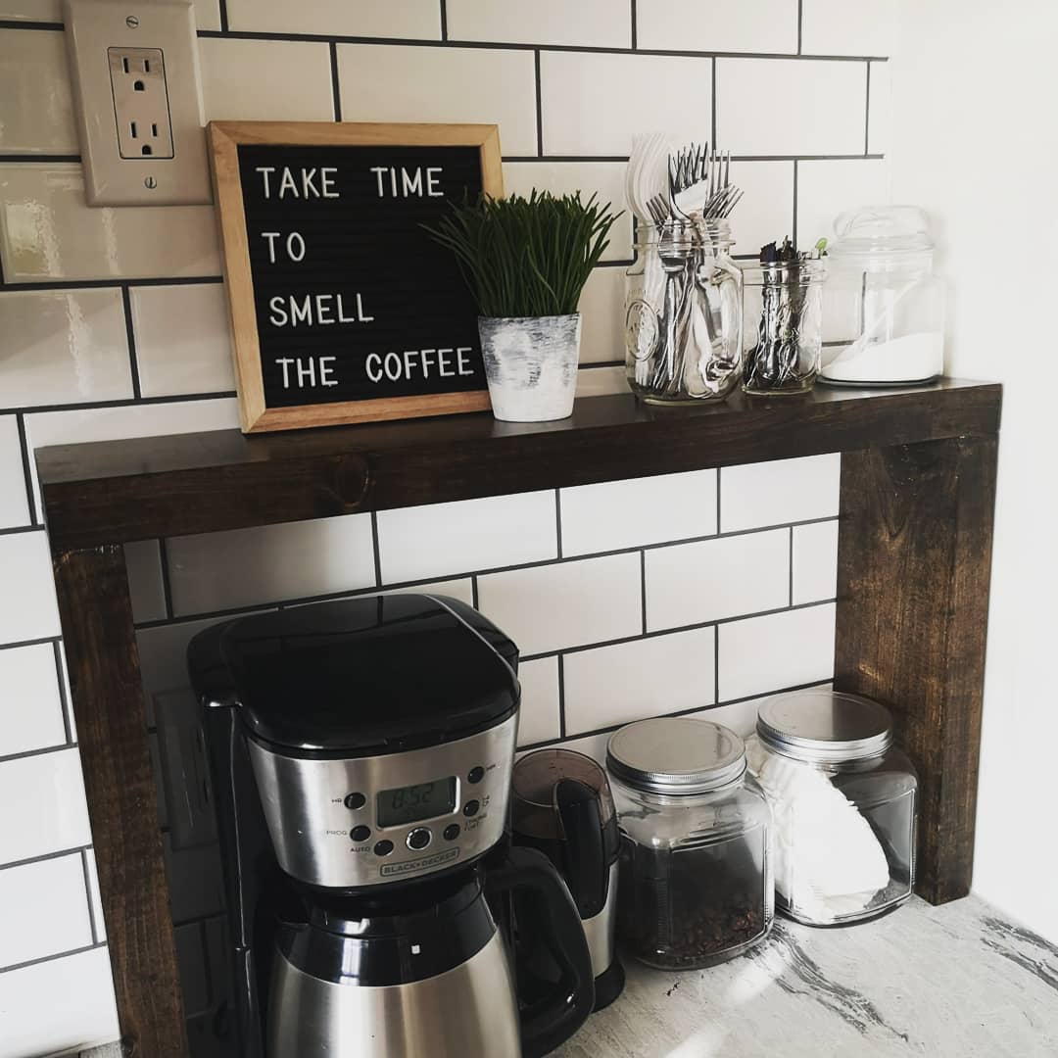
closest between the silver metal jar lid at (675, 755) and the black coffee maker lid at (359, 674):
the black coffee maker lid
closest between point (879, 841) and the dark stained wood shelf at (466, 461):
the dark stained wood shelf at (466, 461)
the glass mason jar at (689, 844) observed depth:
1.27 metres
the white ceramic planter at (531, 365) distance from lens:
1.16 metres
